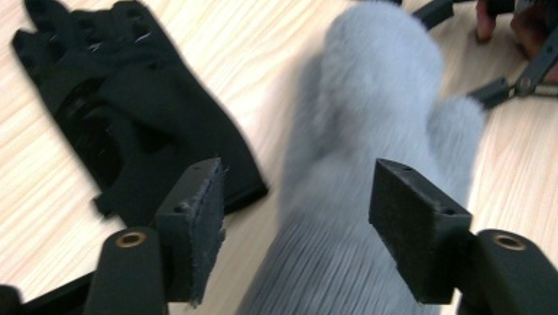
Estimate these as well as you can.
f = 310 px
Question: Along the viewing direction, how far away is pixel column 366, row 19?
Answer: around 19.6 cm

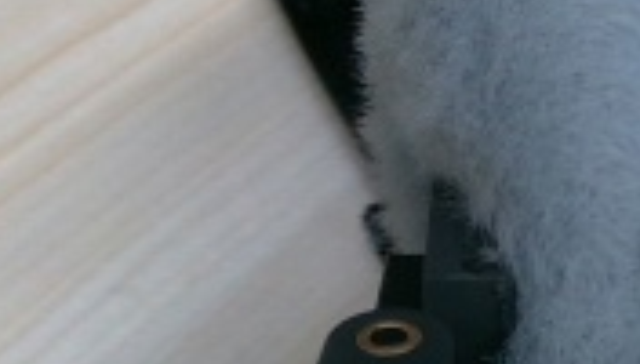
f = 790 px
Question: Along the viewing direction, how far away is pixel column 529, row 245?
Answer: around 8.3 cm

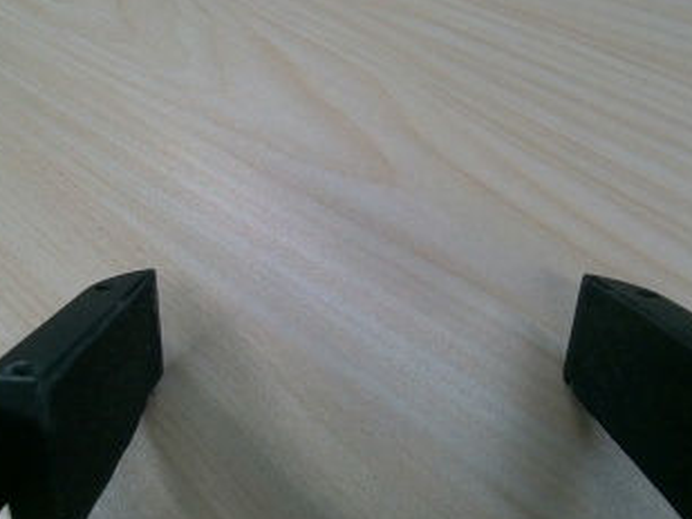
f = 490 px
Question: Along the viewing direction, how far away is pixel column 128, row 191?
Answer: around 12.1 cm

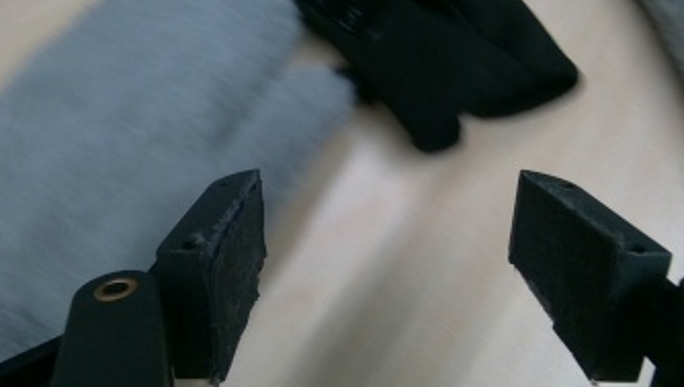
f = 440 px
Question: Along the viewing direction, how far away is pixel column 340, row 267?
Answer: around 15.5 cm

